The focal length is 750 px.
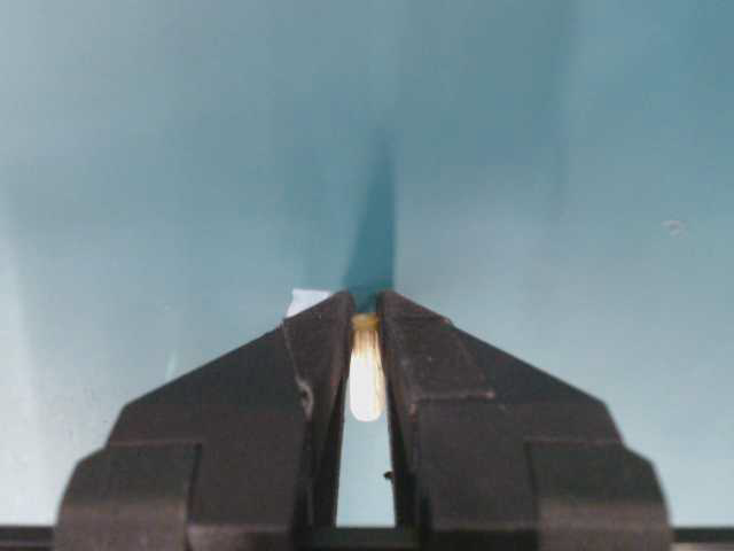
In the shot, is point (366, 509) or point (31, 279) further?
point (366, 509)

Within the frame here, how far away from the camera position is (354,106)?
14.9 centimetres

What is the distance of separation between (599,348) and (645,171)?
0.138ft

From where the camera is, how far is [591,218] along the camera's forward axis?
0.538ft

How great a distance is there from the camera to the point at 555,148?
15.8cm

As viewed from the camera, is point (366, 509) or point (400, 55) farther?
point (366, 509)

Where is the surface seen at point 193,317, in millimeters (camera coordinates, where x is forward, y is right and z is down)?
(157, -36, 7)

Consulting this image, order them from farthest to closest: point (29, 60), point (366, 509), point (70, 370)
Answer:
point (366, 509) > point (70, 370) > point (29, 60)

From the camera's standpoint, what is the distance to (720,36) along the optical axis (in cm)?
15.4

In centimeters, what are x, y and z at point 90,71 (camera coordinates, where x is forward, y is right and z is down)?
(13.8, -5.0, -4.0)

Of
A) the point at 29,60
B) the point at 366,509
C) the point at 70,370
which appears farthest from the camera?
the point at 366,509

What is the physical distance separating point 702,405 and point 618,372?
0.025m

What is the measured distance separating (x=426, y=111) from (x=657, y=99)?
50 millimetres

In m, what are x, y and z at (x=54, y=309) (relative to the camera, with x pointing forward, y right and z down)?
(0.152, -0.063, 0.005)

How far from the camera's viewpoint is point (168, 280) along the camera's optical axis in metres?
0.154

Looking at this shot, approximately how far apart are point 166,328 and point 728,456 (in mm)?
143

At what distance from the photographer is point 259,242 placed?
0.503 feet

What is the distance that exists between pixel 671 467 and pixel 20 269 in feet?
0.524

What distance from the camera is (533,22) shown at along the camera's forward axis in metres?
0.149

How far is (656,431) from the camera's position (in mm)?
185

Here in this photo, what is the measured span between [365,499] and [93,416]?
0.066 metres

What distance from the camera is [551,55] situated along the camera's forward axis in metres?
0.151
